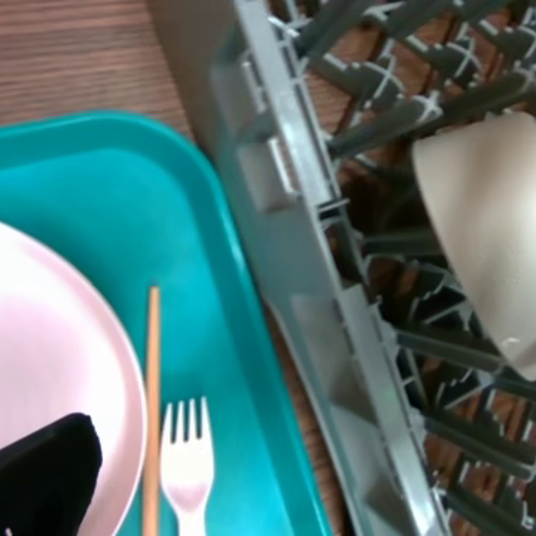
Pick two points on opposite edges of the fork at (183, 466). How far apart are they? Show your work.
Real size ≈ 2.5 cm
Edges: (160, 466), (213, 466)
Size in pixels = 213 - 160 = 53 px
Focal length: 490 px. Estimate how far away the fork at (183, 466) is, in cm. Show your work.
Depth = focal length × real size / size in pixels = 490 × 2.5 / 53 = 23.1 cm
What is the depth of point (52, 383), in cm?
21.2
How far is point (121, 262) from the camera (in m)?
0.23
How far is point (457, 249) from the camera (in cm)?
17.0
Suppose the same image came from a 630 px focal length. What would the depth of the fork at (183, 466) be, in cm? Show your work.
Depth = focal length × real size / size in pixels = 630 × 2.5 / 53 = 29.7 cm
